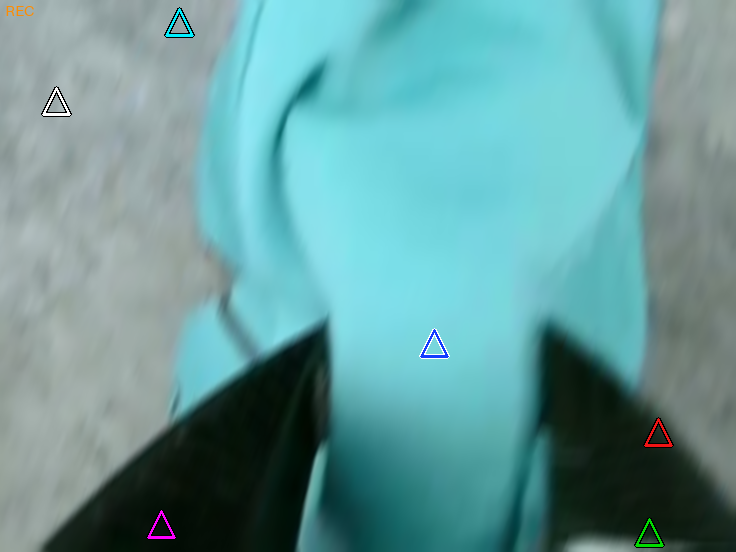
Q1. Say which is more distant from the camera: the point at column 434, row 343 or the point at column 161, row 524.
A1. point at column 434, row 343

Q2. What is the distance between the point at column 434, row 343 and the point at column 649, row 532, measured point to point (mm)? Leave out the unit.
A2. 48

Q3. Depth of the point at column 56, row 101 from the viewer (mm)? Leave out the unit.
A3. 176

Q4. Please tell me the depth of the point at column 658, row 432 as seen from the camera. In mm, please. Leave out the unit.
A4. 101

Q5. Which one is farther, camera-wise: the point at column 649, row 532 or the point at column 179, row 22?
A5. point at column 179, row 22

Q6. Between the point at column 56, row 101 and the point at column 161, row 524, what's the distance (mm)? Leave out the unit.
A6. 121

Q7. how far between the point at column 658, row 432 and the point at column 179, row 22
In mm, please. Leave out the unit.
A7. 132

